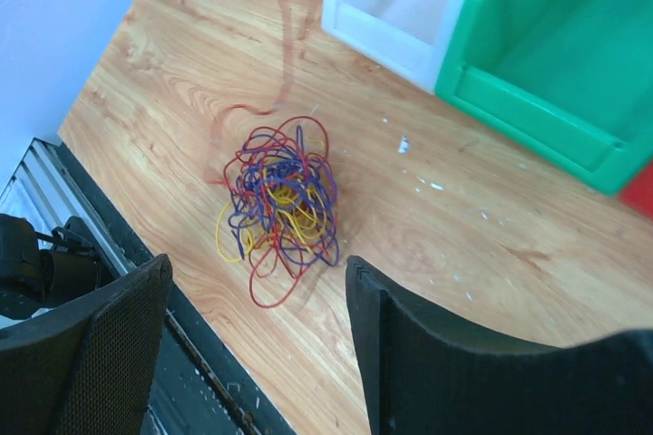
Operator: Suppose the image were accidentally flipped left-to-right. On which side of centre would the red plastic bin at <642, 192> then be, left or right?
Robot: left
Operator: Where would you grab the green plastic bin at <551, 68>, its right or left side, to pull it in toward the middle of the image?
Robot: left
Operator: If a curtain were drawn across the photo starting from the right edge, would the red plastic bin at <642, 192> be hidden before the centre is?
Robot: yes
